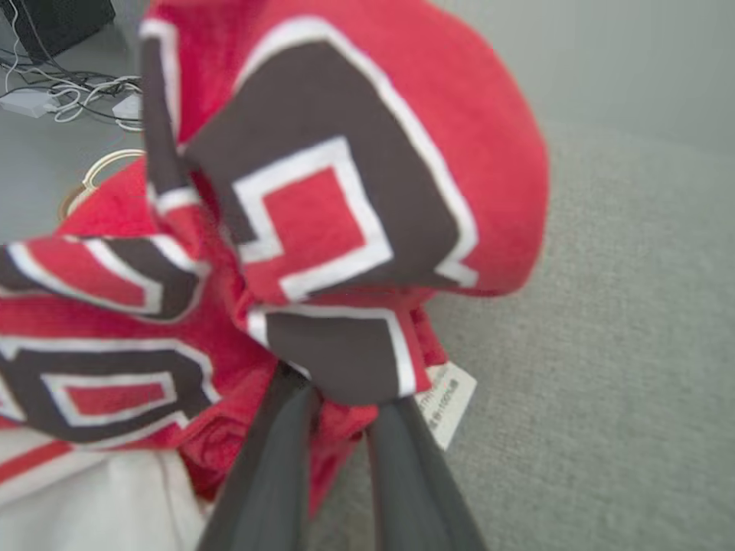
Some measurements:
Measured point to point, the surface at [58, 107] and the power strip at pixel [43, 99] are 4.2 in apart.
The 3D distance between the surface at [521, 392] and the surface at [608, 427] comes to 1.0 in.
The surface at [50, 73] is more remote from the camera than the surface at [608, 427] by 44.9 in.
